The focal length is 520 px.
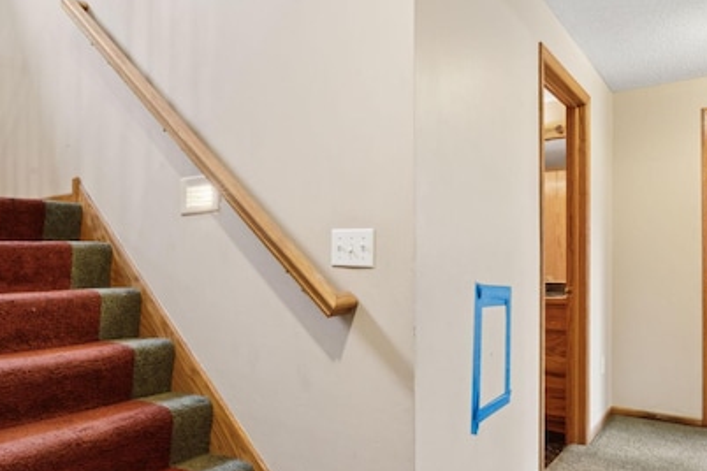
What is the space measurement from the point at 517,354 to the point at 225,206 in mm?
1306

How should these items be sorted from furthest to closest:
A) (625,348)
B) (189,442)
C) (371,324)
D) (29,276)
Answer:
(625,348) > (29,276) > (189,442) > (371,324)

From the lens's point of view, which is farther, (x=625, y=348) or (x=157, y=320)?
(x=625, y=348)

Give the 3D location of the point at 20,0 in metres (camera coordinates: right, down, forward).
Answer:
(-1.87, -1.32, 3.19)

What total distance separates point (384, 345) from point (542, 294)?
1.20 m

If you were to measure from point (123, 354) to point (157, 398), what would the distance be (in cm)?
20

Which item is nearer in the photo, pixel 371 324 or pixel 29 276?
pixel 371 324

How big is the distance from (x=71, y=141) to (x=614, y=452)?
338 cm

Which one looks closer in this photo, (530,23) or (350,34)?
(350,34)

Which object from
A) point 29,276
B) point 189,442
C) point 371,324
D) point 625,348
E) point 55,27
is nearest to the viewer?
point 371,324

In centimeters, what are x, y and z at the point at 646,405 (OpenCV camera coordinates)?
(205, 119, 343)

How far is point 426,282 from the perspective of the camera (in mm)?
1496

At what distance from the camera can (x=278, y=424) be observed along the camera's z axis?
173 cm

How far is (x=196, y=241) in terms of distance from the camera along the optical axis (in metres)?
2.03

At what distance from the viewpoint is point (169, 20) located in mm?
2193

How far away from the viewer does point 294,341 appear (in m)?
1.67

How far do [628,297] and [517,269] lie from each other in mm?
1910

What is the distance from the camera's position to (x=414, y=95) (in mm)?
1461

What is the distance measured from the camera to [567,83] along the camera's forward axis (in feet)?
8.95

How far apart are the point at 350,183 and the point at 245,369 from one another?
768mm

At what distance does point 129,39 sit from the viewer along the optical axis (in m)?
2.39

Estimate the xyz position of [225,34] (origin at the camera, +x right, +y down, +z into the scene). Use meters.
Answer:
(-0.45, -0.71, 1.94)

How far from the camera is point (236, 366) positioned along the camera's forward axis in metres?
1.86
